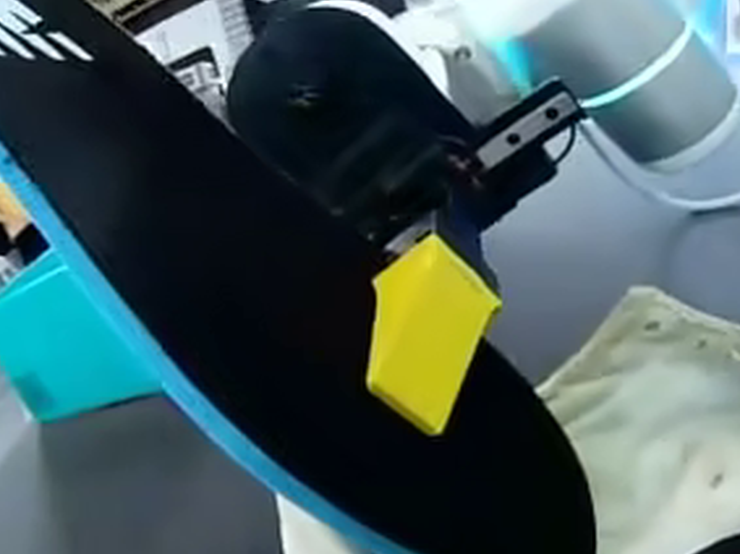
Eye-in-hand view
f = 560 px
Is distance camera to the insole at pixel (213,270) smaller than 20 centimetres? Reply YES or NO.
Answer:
YES
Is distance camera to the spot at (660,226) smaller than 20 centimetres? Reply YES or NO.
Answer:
NO
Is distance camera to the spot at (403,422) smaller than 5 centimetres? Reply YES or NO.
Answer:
NO
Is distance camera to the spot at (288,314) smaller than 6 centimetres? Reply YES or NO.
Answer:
NO
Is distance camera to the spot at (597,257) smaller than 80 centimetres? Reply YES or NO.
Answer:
YES
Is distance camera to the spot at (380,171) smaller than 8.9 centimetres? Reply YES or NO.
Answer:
NO
